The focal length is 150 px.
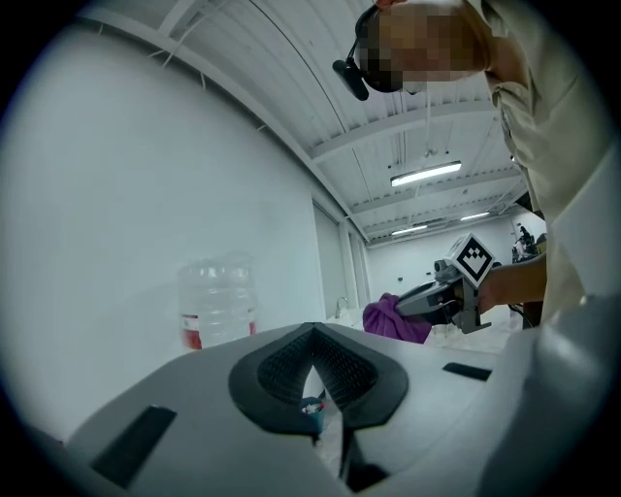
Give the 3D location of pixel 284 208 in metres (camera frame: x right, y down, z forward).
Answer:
(-0.261, -0.402, 1.433)

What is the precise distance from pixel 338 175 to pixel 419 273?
13.749ft

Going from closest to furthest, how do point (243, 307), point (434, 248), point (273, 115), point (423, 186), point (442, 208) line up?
point (243, 307)
point (273, 115)
point (423, 186)
point (442, 208)
point (434, 248)

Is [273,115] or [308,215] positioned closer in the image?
[273,115]

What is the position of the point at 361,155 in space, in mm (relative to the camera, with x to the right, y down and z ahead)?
(790, -1441, 1995)

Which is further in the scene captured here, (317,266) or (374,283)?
(374,283)

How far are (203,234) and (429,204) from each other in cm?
477.7

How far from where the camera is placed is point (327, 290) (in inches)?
89.02

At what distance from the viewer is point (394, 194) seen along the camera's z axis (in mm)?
3067

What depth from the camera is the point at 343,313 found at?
205.7cm

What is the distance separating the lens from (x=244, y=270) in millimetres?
536

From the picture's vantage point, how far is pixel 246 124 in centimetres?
113.4

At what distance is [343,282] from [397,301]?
2.86m

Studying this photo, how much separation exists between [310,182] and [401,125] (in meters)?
1.48

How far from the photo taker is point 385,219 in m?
4.16

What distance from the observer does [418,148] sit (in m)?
1.74

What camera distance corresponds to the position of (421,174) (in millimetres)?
1831

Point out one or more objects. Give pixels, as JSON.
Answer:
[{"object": "clear plastic water bottle", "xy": [214, 301]}]
